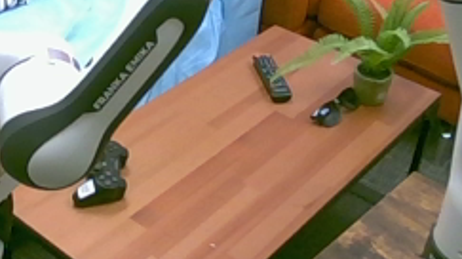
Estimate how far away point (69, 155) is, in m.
0.714
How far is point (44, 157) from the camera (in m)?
0.708
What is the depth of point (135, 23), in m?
0.677
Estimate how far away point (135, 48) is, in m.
0.682
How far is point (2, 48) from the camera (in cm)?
75.8
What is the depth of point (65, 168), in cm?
72.0
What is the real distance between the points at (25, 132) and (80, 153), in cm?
5.6
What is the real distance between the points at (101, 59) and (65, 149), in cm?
9.2
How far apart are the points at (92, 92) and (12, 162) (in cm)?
10.6
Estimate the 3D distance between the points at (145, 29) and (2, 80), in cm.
18.0
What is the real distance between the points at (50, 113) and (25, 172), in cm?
6.3
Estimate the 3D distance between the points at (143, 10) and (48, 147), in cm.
15.5
